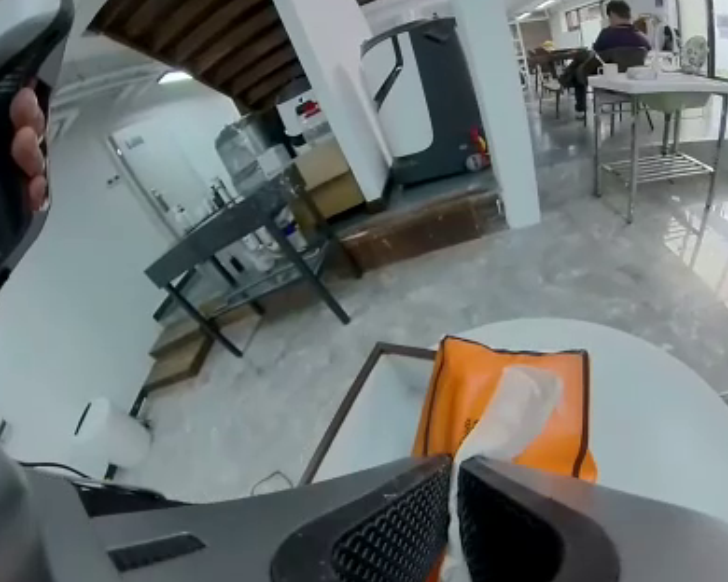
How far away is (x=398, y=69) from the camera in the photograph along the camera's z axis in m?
1.547

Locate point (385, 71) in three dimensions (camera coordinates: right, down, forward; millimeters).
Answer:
(50, -1389, 1592)

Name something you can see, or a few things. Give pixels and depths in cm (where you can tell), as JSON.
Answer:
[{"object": "white tissue", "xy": [506, 407], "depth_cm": 10.1}, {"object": "holder", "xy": [564, 431]}]

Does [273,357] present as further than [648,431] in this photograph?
Yes

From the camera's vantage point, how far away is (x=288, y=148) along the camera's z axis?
8.204 feet

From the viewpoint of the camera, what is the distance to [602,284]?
966 mm

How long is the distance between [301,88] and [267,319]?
5.986ft

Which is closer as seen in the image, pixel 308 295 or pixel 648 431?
pixel 648 431

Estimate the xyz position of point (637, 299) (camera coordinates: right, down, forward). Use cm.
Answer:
(112.2, 0.8, 81.3)

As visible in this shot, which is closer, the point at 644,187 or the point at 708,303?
the point at 708,303

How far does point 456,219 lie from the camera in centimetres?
164.5

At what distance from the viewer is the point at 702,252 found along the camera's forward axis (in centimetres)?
73.2

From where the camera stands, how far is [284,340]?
1900 millimetres

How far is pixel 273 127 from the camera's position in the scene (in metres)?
2.527

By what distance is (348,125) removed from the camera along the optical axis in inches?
65.17

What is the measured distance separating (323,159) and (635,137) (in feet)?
5.851

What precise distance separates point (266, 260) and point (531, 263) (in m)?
1.652

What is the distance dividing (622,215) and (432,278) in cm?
124.8
